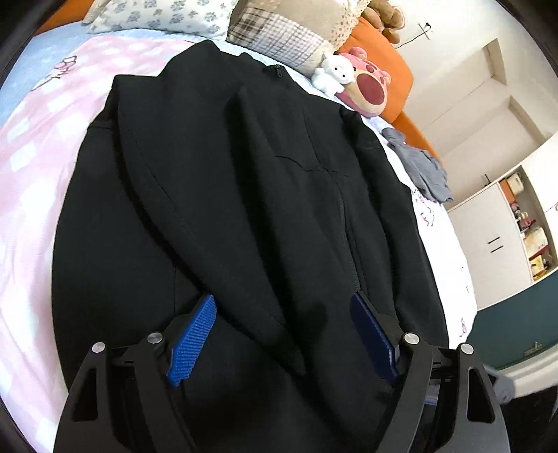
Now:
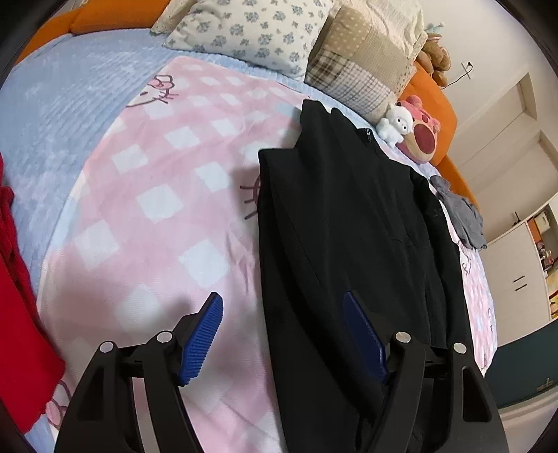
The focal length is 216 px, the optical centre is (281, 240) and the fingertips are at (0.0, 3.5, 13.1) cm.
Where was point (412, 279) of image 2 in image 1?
[315, 204]
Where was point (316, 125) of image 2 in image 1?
[193, 57]
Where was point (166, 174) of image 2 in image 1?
[35, 133]
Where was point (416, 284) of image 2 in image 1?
[324, 211]
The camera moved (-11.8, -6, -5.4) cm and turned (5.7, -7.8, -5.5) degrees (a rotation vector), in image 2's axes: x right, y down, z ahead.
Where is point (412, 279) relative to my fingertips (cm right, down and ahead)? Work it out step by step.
Same point in image 1: (315, 204)
Lens distortion: too large to triangulate
Depth by eye ≈ 24.9 cm
Right of the camera ≈ 17.7 cm
Down from the camera ≈ 5.3 cm
From the fingertips = (right, down, depth) - fingertips = (17.7, 5.3, 24.9) - (0.0, 3.5, 13.1) = (17.7, 1.8, 11.8) cm
Between the fingers? no
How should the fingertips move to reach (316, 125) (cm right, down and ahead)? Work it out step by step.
Same point in image 1: (193, 57)
Lens distortion: too large to triangulate
Depth by eye ≈ 28.2 cm
Right of the camera ≈ 5.1 cm
Down from the camera ≈ -16.9 cm
From the fingertips = (right, down, depth) - fingertips = (5.1, -16.9, 28.2) - (0.0, 3.5, 13.1) = (5.1, -20.4, 15.1) cm
Between the fingers? no
